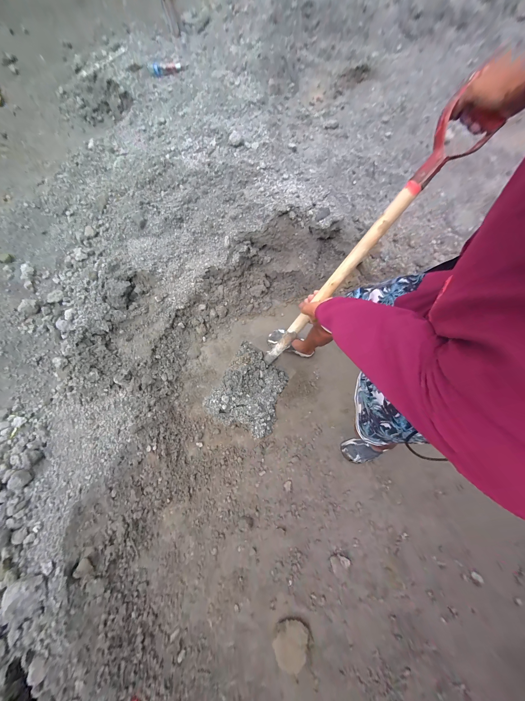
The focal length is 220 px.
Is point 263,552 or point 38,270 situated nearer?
point 263,552

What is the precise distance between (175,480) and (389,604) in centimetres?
114.6

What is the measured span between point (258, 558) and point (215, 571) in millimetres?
220

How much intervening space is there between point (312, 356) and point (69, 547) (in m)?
1.478

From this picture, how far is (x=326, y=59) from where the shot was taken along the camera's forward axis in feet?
5.806

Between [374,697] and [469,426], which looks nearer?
[469,426]

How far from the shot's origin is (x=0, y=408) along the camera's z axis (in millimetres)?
1210

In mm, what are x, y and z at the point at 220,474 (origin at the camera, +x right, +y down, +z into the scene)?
(-222, 651, 1162)

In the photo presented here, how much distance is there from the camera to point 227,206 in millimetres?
1185

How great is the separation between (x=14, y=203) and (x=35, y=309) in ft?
2.681

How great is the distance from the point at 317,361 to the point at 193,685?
61.77 inches

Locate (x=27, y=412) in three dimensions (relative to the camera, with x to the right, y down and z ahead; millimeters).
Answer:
(-1280, 338, 1204)

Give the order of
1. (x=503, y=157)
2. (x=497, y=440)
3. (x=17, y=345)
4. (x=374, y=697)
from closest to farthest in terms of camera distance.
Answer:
(x=497, y=440), (x=374, y=697), (x=17, y=345), (x=503, y=157)

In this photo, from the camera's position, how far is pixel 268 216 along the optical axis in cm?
113.3

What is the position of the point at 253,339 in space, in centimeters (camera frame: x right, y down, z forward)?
(-5.3, -6.2, 128.9)

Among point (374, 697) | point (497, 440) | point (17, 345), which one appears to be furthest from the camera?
point (17, 345)

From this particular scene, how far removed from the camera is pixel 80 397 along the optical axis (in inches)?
46.40

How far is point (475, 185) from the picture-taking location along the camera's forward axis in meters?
1.608

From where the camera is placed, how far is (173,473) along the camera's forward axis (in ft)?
3.727

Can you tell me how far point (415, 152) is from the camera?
5.268 feet

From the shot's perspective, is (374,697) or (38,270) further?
(38,270)

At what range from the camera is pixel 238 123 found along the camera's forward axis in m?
1.270

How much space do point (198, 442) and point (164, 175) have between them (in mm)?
1468
